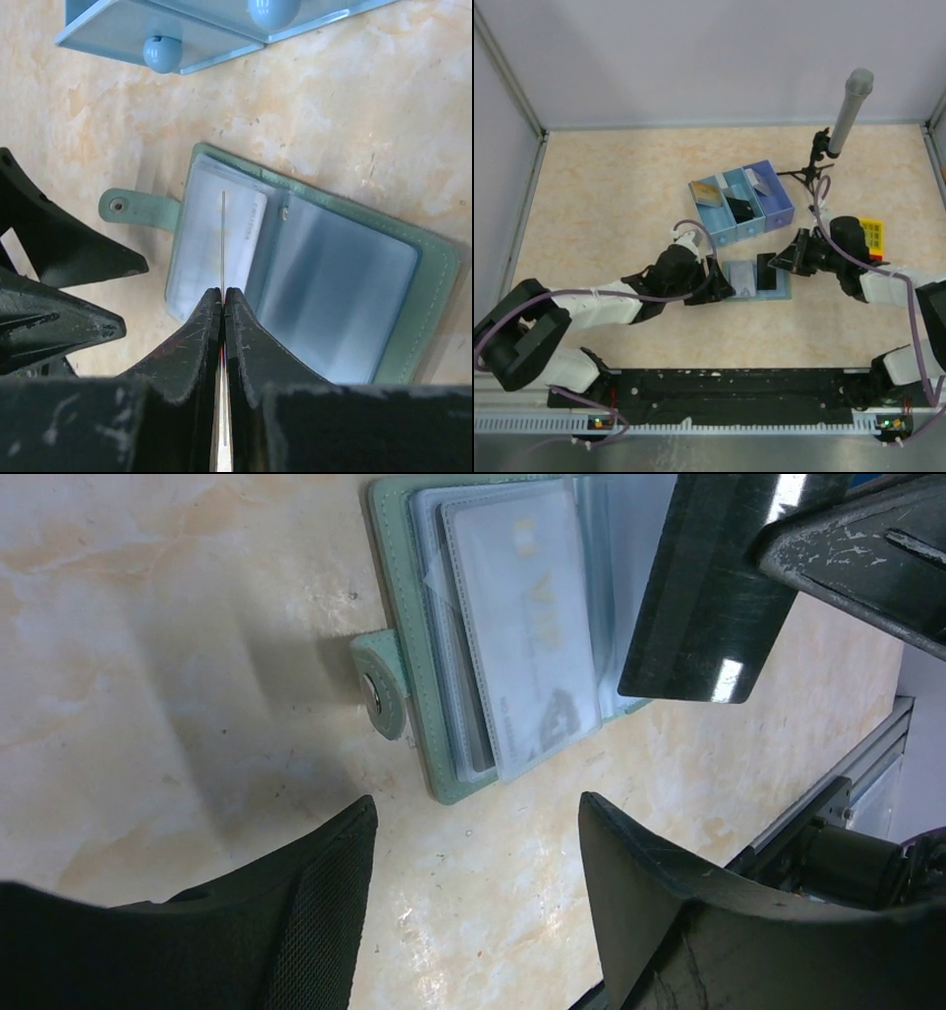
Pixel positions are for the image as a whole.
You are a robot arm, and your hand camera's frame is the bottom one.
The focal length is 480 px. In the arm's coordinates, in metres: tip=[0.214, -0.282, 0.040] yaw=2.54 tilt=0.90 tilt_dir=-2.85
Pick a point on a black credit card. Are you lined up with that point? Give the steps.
Black credit card: pixel (697, 597)
Where the gripper would land if lowered straight down: (439, 786)
Offset right in the image ≈ 0.080 m
Offset up in the image ≈ 0.065 m
Image right, in the arm's axes = (cos(yaw), sin(yaw)) = (cos(2.54), sin(2.54)) = (-0.824, 0.566)
Image up, in the arm's axes = (-sin(yaw), cos(yaw)) = (-0.566, -0.824)
Move = offset right · image right + offset up · image up = 0.080 · (-0.824, 0.566) + 0.065 · (-0.566, -0.824) = (-0.103, -0.008) m
New position = tip + move = (0.214, -0.282) + (-0.103, -0.008) = (0.111, -0.290) m
Length of the move = √((-0.103)² + (-0.008)²) = 0.103 m
Lined up (within 0.02 m)? 0.103 ≥ 0.02, so no
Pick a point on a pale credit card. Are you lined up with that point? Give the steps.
Pale credit card: pixel (524, 619)
Where the gripper would land if lowered straight down: (439, 786)
Offset right in the image ≈ 0.026 m
Offset up in the image ≈ 0.057 m
Image right, in the arm's axes = (cos(yaw), sin(yaw)) = (cos(2.54), sin(2.54)) = (-0.824, 0.566)
Image up, in the arm's axes = (-sin(yaw), cos(yaw)) = (-0.566, -0.824)
Move = offset right · image right + offset up · image up = 0.026 · (-0.824, 0.566) + 0.057 · (-0.566, -0.824) = (-0.054, -0.032) m
New position = tip + move = (0.214, -0.282) + (-0.054, -0.032) = (0.160, -0.314) m
Length of the move = √((-0.054)² + (-0.032)²) = 0.063 m
Lined up (within 0.02 m)? 0.063 ≥ 0.02, so no
